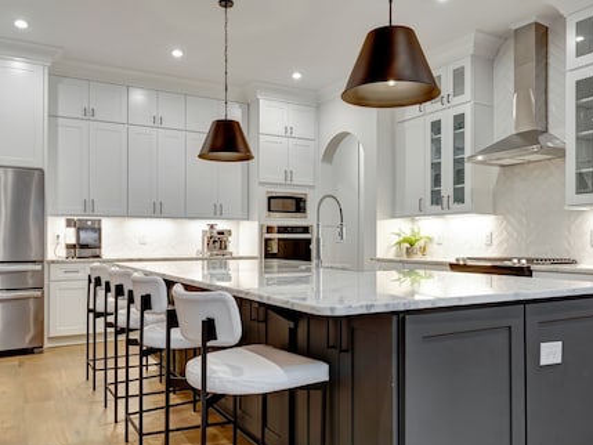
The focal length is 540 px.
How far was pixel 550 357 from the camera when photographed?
6.77 ft

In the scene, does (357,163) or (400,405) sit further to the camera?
(357,163)

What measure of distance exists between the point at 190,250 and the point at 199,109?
67.5 inches

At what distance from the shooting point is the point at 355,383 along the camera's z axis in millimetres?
1886

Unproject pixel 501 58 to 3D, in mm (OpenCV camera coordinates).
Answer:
(1906, -1523, 5046)

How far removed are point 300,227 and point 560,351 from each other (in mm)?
4790

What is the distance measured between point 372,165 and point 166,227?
2571 millimetres

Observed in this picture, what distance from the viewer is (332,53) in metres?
5.36

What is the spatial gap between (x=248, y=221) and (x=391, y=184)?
189 cm

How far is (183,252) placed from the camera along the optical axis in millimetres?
6591

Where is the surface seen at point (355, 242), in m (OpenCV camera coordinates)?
(0.78, 0.27, 7.05)

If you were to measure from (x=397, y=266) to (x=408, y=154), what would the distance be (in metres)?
1.20

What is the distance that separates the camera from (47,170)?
5.56 meters

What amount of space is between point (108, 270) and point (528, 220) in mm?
3577

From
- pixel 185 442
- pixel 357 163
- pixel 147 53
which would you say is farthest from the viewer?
pixel 357 163

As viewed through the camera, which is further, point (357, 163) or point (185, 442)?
point (357, 163)

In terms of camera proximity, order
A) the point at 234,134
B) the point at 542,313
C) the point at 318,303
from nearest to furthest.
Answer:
the point at 318,303, the point at 542,313, the point at 234,134

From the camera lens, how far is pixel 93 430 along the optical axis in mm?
3011

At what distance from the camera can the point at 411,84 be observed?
2.68 meters

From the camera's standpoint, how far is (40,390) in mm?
3808

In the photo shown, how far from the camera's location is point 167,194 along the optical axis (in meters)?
6.24

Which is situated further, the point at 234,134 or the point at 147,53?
the point at 147,53

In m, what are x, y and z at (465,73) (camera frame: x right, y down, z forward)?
(1.58, -1.39, 5.08)
